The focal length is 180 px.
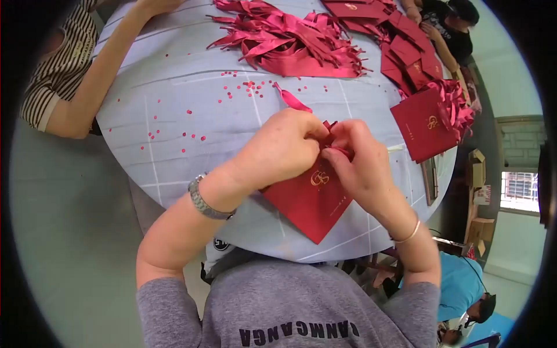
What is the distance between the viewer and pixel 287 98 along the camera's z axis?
24.3cm

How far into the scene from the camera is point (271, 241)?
0.851 feet

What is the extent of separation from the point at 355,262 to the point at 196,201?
4.909 ft

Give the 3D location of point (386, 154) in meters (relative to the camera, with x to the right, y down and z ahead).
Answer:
(0.122, -0.033, 0.179)

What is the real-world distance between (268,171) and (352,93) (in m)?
0.26

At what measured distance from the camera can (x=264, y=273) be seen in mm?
259

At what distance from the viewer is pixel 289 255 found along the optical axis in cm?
26.9

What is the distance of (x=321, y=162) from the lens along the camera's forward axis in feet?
0.80

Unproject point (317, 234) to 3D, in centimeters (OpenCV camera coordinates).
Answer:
(5.8, 8.2, 27.3)

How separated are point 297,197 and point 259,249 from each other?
98 millimetres

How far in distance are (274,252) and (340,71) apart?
0.35 meters

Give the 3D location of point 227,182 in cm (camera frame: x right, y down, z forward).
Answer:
(-4.7, 0.0, 15.1)

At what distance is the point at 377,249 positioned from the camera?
320mm

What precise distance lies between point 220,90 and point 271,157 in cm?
16.2

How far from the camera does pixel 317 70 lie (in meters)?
0.27

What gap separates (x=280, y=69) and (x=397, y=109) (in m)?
0.28

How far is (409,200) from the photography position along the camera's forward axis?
0.35 m

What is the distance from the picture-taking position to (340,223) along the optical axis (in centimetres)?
29.1
